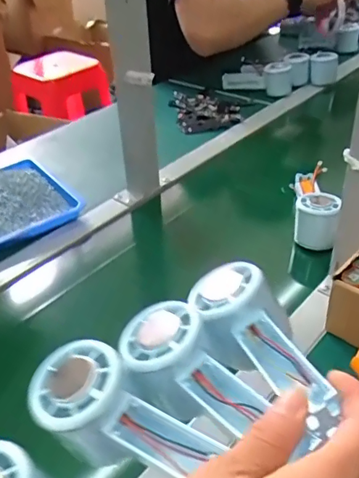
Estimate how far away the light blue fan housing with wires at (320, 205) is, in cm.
67.6
